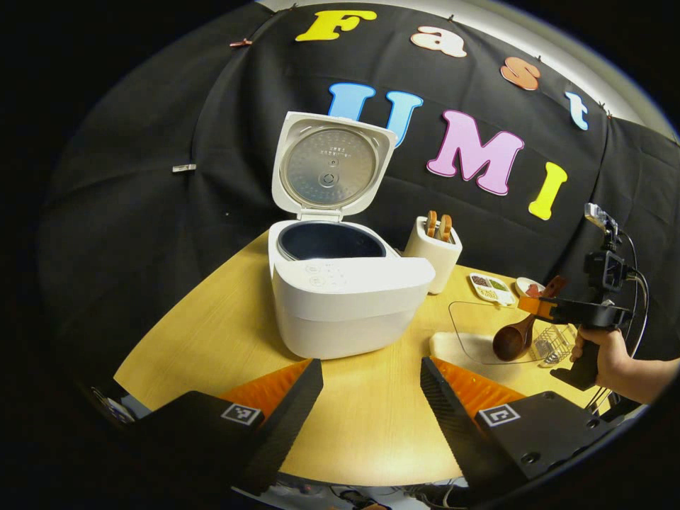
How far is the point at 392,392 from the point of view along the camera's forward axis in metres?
0.28

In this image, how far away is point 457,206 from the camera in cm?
73.3

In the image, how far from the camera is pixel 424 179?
0.71 metres

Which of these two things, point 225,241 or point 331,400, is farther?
point 225,241

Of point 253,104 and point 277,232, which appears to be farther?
point 253,104

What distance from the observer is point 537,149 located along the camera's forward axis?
53.6 centimetres

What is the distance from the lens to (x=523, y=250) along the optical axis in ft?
2.44

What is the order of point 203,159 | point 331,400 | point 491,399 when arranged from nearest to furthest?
point 491,399
point 331,400
point 203,159

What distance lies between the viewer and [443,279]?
53.9 cm

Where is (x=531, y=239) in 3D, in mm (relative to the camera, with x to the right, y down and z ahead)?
(814, -85, 714)

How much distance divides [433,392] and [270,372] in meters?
0.28

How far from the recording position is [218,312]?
387 millimetres

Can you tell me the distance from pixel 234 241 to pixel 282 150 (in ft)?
2.17

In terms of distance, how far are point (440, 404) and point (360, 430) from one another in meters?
0.22

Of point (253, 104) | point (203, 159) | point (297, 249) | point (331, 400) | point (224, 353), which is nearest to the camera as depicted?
point (331, 400)

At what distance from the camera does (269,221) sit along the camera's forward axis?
0.86 m

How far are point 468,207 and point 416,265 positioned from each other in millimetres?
591

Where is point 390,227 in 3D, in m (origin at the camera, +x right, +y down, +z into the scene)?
(0.185, -0.115, 0.813)

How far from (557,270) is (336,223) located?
113.4 centimetres

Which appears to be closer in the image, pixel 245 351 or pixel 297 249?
pixel 245 351

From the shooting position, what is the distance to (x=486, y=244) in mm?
766

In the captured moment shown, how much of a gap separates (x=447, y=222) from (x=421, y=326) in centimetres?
29.7

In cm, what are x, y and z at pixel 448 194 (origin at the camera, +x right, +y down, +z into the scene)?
(38.4, -25.2, 72.0)
